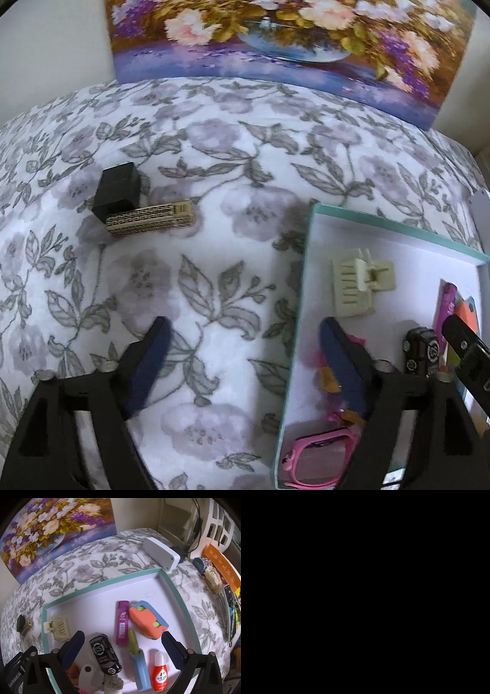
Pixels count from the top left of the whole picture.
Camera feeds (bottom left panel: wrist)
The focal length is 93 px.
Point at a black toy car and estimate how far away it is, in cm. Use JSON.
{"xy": [105, 653], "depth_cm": 11.7}
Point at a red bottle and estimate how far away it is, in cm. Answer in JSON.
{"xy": [160, 669], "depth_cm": 10.8}
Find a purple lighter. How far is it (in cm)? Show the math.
Position in the image: (122, 623)
Opposite edges: (121, 645), (122, 600)
Apparent span = √((122 - 121)² + (645 - 600)²) = 45 px
Actual span ≈ 7.8 cm
Distance = focal length · actual span / apparent span = 93 · 7.8 / 45 = 16.1 cm
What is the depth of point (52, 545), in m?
0.23
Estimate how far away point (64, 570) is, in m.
0.23
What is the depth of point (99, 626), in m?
0.16
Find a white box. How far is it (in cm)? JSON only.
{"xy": [161, 549], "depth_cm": 18.1}
